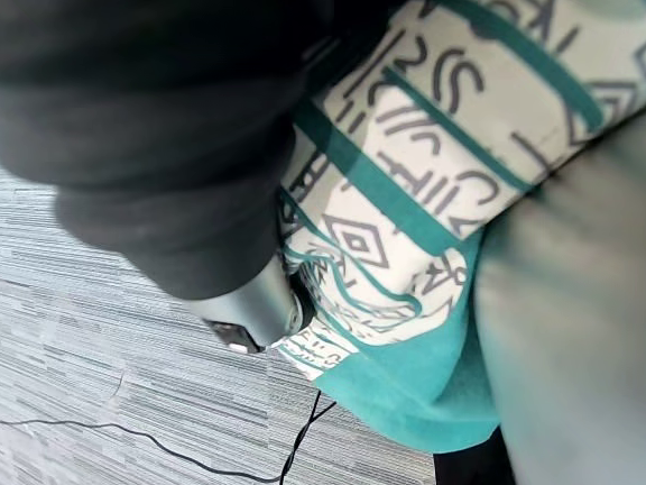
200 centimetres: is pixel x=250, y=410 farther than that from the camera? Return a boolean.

false

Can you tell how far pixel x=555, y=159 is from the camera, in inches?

approximately 3.2 inches

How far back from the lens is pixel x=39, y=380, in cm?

approximately 103.7 centimetres

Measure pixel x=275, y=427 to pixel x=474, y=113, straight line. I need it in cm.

approximately 89.2 centimetres

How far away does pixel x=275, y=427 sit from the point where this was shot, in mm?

approximately 816 millimetres

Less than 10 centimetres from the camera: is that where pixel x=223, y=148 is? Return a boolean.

true

